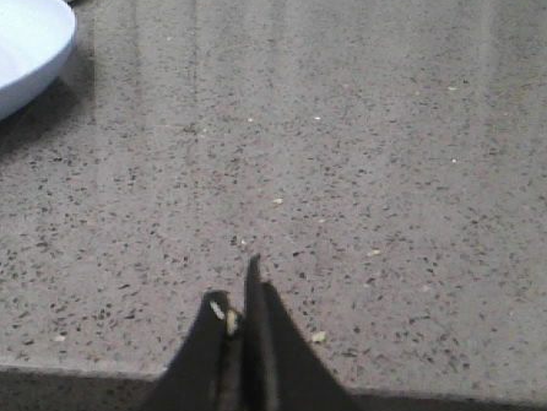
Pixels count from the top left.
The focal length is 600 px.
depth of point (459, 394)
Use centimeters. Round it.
18 centimeters

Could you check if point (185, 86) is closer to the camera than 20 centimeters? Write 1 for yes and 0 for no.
0

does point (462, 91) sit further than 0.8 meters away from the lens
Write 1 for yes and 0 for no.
0

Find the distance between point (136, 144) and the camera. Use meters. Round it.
0.28 meters

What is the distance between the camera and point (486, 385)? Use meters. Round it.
0.18 meters

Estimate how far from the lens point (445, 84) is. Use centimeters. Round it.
35 centimeters

